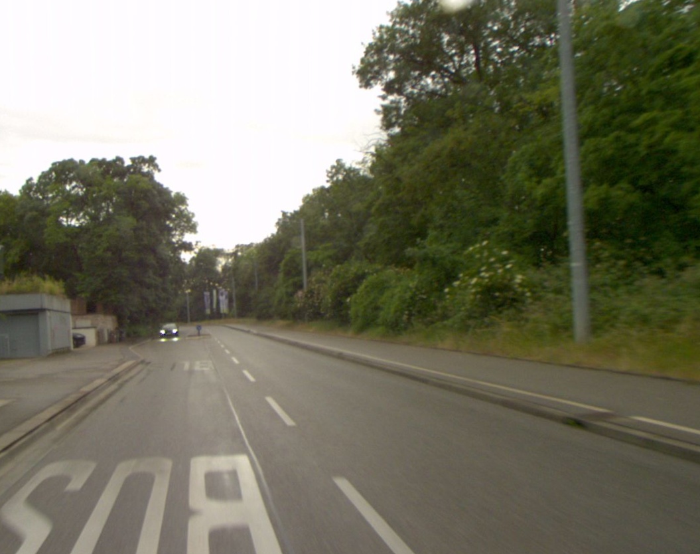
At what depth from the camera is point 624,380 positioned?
1233cm

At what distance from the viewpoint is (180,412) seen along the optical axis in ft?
33.2

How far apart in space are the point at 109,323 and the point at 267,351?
984 inches

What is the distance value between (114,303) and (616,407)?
50193 millimetres

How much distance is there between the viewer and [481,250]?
2424cm

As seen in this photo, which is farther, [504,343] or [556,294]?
[556,294]

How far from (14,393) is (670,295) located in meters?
14.5

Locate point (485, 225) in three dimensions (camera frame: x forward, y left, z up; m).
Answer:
(26.41, -4.90, 1.96)

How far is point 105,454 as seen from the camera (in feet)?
22.7

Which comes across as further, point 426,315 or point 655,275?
point 426,315

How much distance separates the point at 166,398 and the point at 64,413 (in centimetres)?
300

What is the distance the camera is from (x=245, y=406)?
35.9 feet

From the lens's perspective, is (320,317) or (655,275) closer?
(655,275)

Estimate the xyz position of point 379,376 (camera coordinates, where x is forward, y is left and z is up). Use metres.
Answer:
(15.31, -0.55, -2.47)

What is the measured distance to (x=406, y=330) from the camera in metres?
25.2

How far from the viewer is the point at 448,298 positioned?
24054 millimetres

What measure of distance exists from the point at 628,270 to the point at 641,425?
11.1m

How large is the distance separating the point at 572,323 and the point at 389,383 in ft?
15.6

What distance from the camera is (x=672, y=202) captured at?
20.7 m

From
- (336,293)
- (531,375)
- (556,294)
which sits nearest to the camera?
(531,375)

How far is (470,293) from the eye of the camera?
22553 millimetres

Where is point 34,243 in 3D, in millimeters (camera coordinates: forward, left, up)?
(53931, 30846, 3522)

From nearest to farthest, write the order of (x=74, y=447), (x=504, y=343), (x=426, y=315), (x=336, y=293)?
(x=74, y=447) → (x=504, y=343) → (x=426, y=315) → (x=336, y=293)
